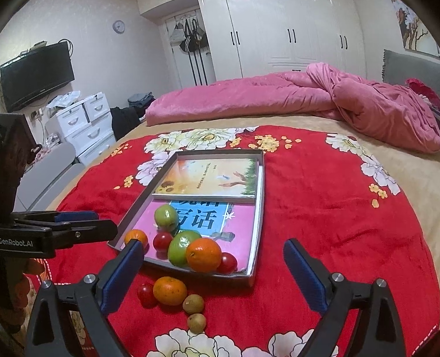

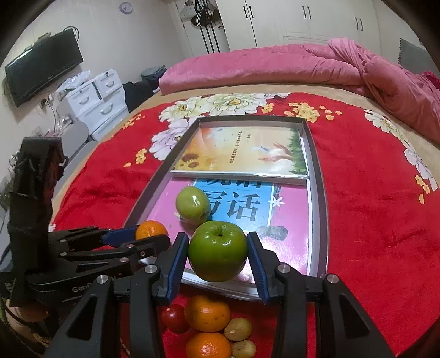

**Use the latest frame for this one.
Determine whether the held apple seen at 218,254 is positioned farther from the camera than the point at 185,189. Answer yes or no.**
No

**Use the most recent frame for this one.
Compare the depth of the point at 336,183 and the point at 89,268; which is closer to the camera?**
The point at 89,268, I think.

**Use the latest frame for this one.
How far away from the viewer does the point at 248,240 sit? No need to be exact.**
Somewhere near 11 centimetres.

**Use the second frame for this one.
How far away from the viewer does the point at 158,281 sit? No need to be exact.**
7 centimetres, roughly.

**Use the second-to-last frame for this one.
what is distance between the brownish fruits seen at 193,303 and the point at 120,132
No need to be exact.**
~171 centimetres

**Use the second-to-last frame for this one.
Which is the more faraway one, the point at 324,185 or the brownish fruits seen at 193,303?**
That's the point at 324,185.

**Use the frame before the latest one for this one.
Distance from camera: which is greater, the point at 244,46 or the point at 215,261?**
The point at 244,46 is farther.

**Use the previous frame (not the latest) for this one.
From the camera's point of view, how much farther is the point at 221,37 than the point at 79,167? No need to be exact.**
Estimated 94 centimetres.

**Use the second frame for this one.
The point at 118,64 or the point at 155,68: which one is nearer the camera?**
It looks like the point at 118,64 is nearer.

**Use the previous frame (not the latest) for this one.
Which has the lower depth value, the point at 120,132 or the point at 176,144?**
The point at 176,144, by the look of it.

